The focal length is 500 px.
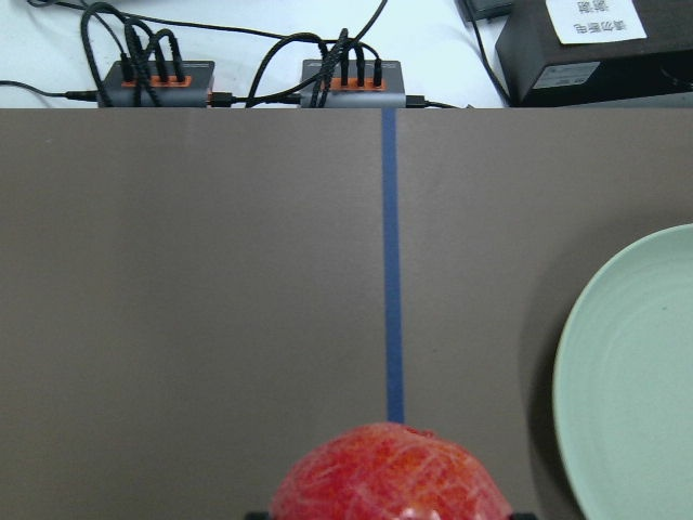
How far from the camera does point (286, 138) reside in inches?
13.80

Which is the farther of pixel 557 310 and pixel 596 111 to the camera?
pixel 596 111

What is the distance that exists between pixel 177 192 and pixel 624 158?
1.037 feet

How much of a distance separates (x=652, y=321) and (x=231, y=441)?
0.27 meters

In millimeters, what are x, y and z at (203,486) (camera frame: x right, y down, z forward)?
(-80, 128, 279)

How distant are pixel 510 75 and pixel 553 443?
1.132 ft

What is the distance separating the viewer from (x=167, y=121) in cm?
35.0

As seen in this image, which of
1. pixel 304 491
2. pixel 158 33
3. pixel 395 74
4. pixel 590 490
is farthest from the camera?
pixel 395 74

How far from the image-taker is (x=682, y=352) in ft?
1.03

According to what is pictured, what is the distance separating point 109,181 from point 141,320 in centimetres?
9.8

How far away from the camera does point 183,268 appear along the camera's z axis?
1.042ft

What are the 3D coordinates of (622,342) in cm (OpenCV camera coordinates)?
(17.2, 5.3, 31.2)

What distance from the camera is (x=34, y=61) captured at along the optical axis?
48.8 centimetres

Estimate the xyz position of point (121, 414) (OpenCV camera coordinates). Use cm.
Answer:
(-13.0, 9.0, 28.9)

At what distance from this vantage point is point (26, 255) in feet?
1.03

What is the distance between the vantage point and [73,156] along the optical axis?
33.8 cm

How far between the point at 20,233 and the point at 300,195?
0.18 m

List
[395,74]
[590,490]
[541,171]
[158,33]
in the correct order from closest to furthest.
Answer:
[590,490]
[541,171]
[158,33]
[395,74]

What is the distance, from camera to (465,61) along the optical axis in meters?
0.50

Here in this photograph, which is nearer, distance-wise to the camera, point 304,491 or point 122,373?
point 304,491

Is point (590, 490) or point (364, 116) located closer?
point (590, 490)

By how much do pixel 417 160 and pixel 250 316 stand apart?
0.16m

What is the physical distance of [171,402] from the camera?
292 millimetres
